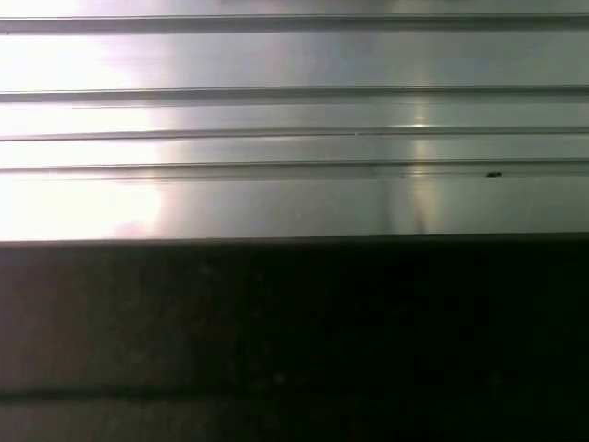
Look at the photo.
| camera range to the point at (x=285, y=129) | 20.0 centimetres |
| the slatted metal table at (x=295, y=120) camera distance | 20.0 centimetres |
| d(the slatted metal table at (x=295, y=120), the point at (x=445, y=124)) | 8.1 centimetres |
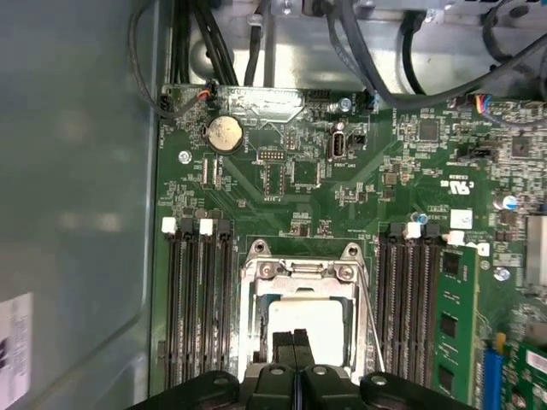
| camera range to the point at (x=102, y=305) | 14.5 centimetres |
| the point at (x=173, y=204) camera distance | 20.1 centimetres |
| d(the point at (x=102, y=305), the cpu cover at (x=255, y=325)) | 8.7 centimetres |
